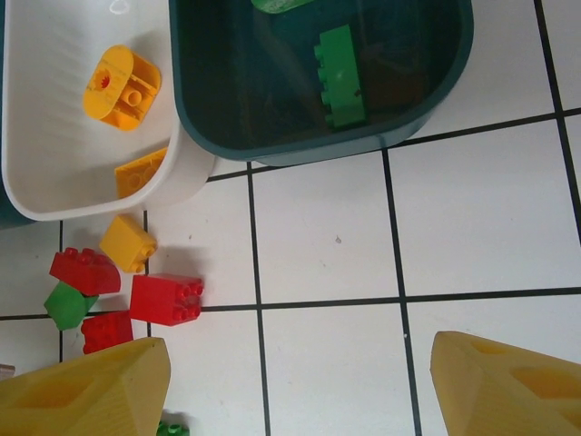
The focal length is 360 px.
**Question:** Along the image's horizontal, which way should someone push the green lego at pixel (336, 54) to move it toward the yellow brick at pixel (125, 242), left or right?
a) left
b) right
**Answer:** a

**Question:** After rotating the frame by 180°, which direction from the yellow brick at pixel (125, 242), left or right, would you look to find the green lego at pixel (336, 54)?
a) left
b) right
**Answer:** a

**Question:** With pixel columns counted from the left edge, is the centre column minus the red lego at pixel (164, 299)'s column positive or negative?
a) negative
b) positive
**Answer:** b

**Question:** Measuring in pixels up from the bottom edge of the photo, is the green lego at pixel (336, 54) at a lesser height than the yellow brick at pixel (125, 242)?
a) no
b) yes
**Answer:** a

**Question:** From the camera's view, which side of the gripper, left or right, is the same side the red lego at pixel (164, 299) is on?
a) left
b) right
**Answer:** a

